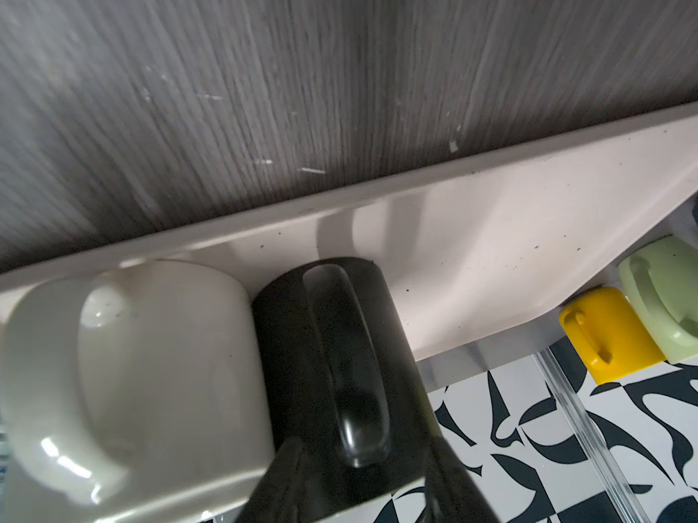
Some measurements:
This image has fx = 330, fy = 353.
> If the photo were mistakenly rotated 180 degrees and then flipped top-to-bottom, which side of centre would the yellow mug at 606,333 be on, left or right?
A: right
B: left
B
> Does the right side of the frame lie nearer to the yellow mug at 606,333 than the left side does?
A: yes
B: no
A
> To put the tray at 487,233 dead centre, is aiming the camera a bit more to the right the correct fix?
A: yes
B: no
A
